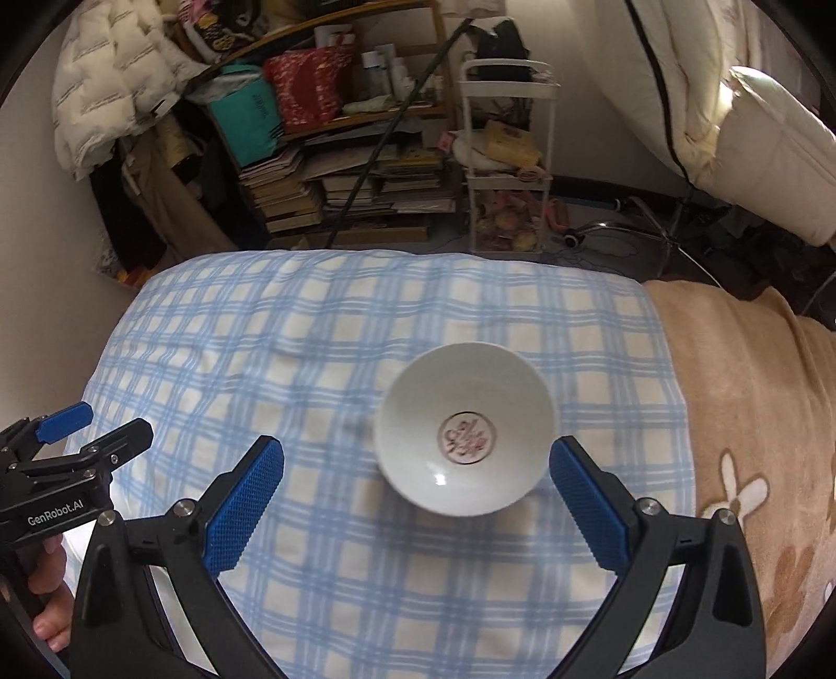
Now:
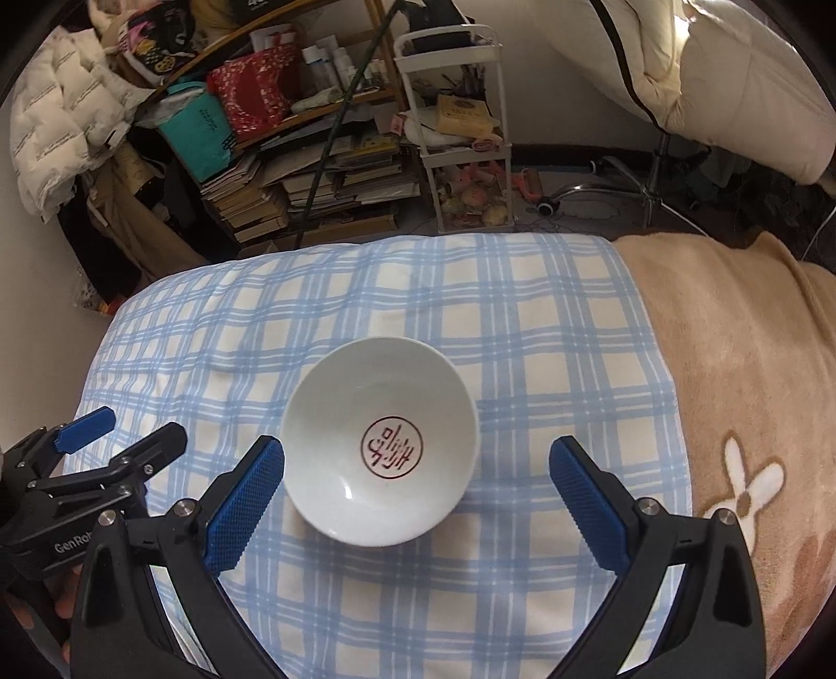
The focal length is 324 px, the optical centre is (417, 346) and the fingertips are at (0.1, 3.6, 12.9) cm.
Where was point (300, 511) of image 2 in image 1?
[394, 486]
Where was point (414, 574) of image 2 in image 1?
[479, 549]
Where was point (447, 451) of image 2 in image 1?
[517, 445]
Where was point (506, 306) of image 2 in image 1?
[560, 329]
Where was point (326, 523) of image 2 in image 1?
[419, 499]
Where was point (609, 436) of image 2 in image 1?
[637, 441]
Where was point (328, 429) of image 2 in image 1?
[411, 418]
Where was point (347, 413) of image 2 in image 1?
[428, 406]
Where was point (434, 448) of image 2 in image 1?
[504, 441]
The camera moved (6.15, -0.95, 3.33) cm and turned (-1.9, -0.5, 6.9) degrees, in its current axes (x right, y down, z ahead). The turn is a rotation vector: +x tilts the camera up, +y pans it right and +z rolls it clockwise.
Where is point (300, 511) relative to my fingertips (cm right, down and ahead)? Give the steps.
In image 1: (394, 486)
Lens distortion: too large to triangulate
Depth ≈ 14.7 cm
Right of the camera ≈ -6.2 cm
Down from the camera ≈ 8.7 cm
Offset = (right, down, depth) - fingertips = (-6.2, 8.7, 14.7) - (0.1, 3.6, 12.9) = (-6.3, 5.1, 1.8) cm
Between the fingers? no
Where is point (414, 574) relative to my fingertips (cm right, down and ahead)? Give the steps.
In image 1: (479, 549)
Lens distortion: too large to triangulate
Depth ≈ 15.6 cm
Right of the camera ≈ -0.1 cm
Down from the camera ≈ 13.5 cm
Offset = (right, down, depth) - fingertips = (-0.1, 13.5, 15.6) - (0.1, 3.6, 12.9) = (-0.2, 9.9, 2.7) cm
Between the fingers? no
